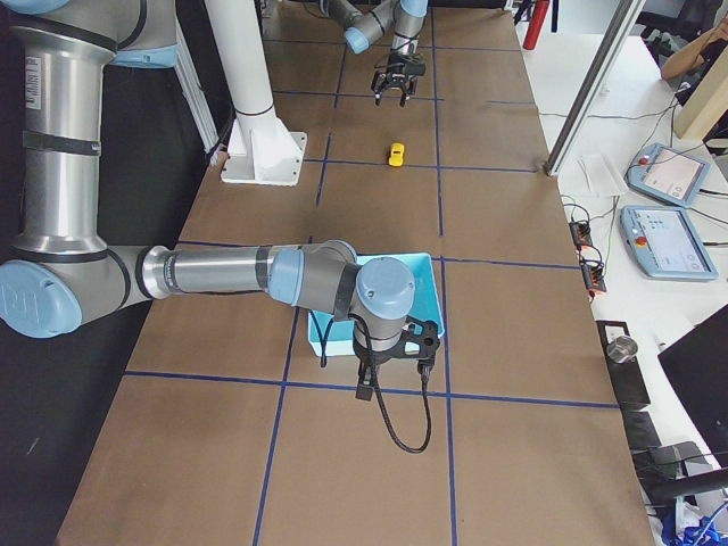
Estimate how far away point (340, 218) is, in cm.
132.8
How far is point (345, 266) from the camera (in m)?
0.56
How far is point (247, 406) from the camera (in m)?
0.99
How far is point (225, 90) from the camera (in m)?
1.25
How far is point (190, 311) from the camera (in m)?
1.14
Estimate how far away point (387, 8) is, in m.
1.26
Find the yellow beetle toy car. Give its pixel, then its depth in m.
(397, 149), 1.464 m
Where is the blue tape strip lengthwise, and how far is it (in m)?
(436, 97), 1.708 m
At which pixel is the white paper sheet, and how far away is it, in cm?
(602, 180), 156.3 cm
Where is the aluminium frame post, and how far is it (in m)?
(625, 17), 1.016 m
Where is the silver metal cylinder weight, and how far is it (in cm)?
(621, 349), 108.6 cm
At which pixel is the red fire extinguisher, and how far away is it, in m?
(537, 19), 2.011 m
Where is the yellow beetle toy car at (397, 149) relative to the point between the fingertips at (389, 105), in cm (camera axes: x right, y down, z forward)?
3.2, 12.8, 7.0
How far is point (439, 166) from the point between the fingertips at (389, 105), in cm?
26.8
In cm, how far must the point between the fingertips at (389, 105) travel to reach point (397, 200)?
32.2
